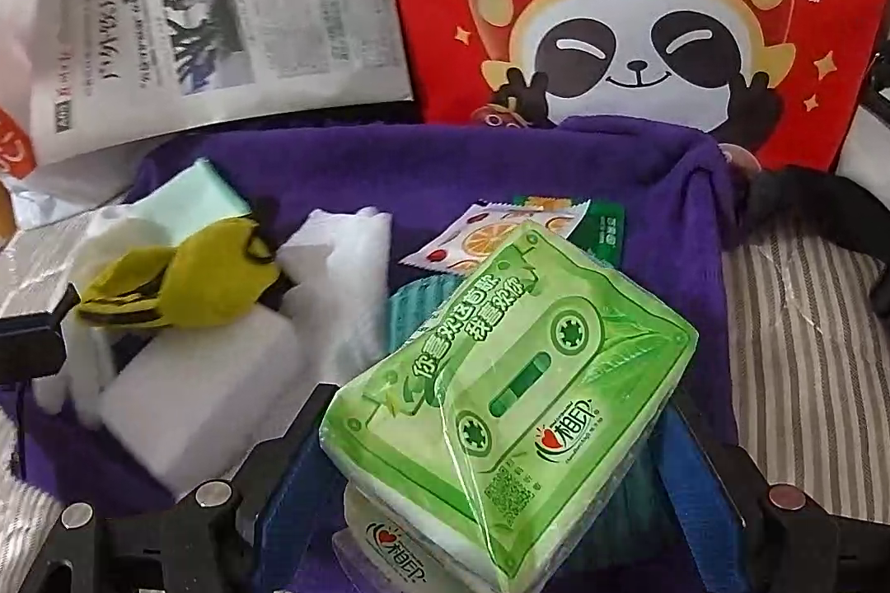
The span of the green tissue pack from edge to edge is 0.052 m.
The distance between the lens and the green tissue pack is 0.095 m.
